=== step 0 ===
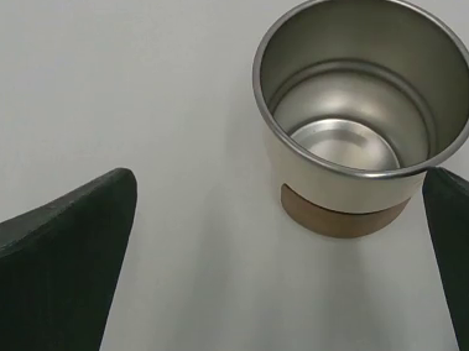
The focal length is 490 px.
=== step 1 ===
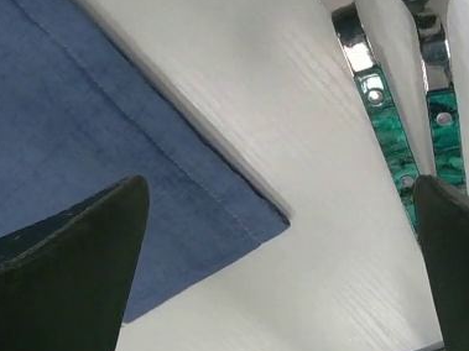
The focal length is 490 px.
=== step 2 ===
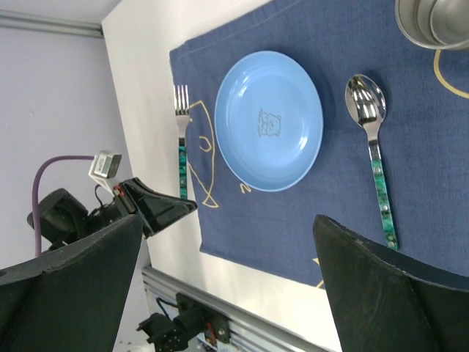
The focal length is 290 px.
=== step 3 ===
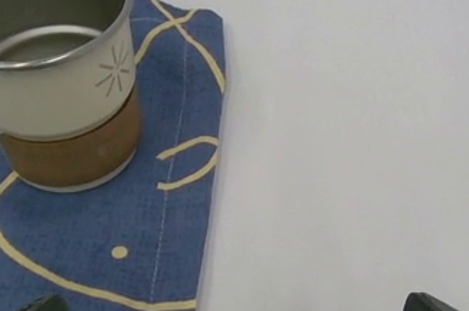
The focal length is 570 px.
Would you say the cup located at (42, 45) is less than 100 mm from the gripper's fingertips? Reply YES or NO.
NO

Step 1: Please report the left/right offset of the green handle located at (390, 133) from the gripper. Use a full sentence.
With respect to the gripper tips, the lateral displacement of the green handle located at (390, 133) is 47 mm to the right.

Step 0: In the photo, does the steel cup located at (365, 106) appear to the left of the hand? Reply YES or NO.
NO

